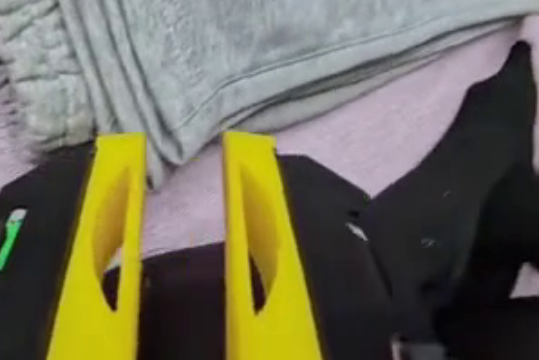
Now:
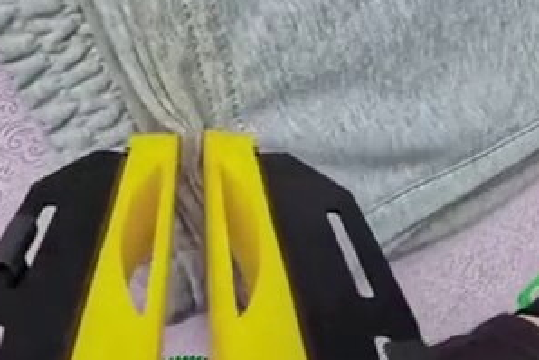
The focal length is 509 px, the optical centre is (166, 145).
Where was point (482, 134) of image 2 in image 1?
[325, 33]
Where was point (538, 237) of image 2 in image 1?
[349, 156]
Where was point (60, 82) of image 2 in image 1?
out of view
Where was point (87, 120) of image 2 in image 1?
out of view
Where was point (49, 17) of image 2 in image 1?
out of view
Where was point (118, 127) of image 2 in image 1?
out of view
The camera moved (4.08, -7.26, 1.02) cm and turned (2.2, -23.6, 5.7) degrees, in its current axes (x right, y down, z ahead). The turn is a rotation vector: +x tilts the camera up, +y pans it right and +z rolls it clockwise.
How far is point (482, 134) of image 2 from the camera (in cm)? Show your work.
Match in image 1: (325, 33)
Lens distortion: too large to triangulate
Depth ≈ 25.0 cm
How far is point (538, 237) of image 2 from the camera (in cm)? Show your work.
Match in image 1: (349, 156)
Lens distortion: too large to triangulate
Depth ≈ 33.8 cm
